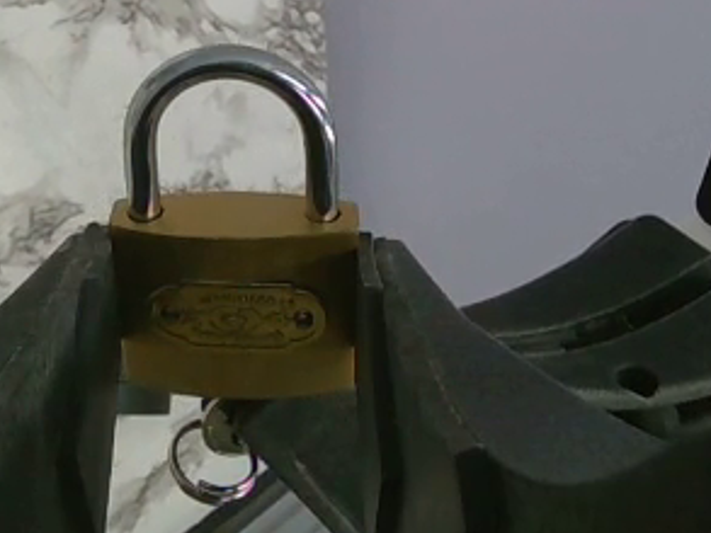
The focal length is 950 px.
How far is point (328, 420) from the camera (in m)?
0.162
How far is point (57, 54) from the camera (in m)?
0.474
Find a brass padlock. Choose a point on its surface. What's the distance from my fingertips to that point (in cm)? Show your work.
Where the fingertips would meet: at (241, 260), depth ≈ 14.9 cm
Brass padlock: at (236, 284), depth ≈ 13.8 cm
Ahead = object depth - fingertip depth = 13.8 - 14.9 = -1.1 cm
Right of the fingertips ≈ 0.0 cm
Down from the fingertips ≈ 0.2 cm
Distance = √(ahead² + right² + down²) = √((-1.1)² + 0.0² + 0.2²) = 1.1 cm
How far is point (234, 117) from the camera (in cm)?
62.6
